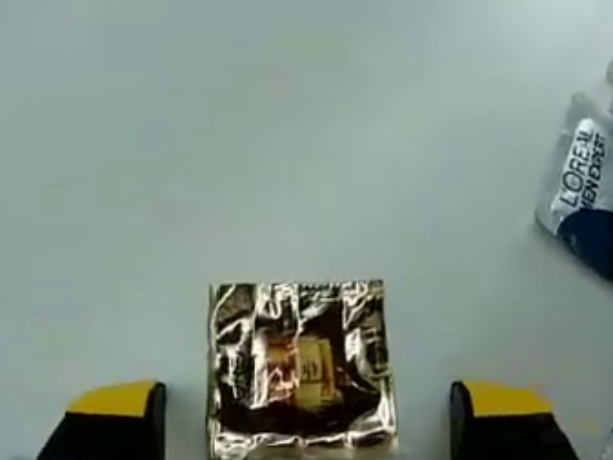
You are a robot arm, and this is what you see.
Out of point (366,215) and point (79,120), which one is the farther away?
point (79,120)
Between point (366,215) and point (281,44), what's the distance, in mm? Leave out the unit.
120
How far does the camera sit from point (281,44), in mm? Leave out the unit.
205
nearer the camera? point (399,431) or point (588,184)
point (399,431)
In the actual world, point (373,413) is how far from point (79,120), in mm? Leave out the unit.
204
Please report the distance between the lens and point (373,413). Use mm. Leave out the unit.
119
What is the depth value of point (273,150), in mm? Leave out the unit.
169
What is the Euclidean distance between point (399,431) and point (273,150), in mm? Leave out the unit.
127
